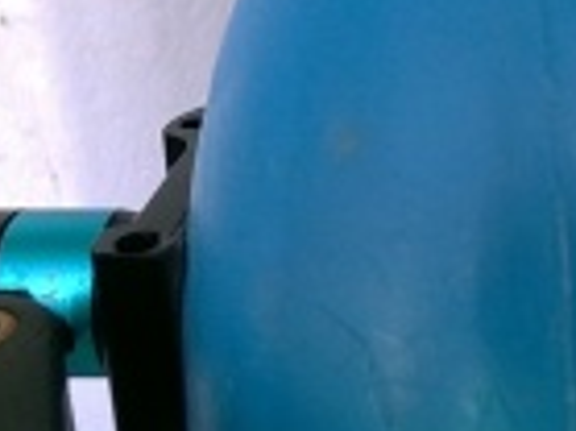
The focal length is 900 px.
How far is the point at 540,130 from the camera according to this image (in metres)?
0.067

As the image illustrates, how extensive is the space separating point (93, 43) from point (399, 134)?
0.222m

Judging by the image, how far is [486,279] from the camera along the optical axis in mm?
66

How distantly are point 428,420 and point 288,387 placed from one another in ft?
0.036

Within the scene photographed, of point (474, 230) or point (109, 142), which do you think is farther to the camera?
point (109, 142)

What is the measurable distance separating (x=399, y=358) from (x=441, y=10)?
0.092 ft

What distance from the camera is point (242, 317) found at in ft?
0.239

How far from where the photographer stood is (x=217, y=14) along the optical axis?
26.7 cm

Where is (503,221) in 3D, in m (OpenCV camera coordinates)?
(0.016, 0.000, 0.066)

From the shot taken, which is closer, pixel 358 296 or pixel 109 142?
pixel 358 296

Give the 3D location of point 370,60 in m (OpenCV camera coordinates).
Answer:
(0.007, -0.013, 0.073)

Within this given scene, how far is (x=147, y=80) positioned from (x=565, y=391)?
23.1 cm

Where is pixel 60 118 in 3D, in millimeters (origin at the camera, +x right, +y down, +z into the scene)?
(-69, -31, 289)

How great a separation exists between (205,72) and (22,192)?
2.87 inches

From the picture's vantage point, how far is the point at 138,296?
0.087 metres

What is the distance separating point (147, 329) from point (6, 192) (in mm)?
227

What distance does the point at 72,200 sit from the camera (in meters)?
0.300

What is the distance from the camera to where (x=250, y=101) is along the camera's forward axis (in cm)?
7.7

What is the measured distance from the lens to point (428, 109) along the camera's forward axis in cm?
7.0

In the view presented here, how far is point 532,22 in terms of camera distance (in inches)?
2.72
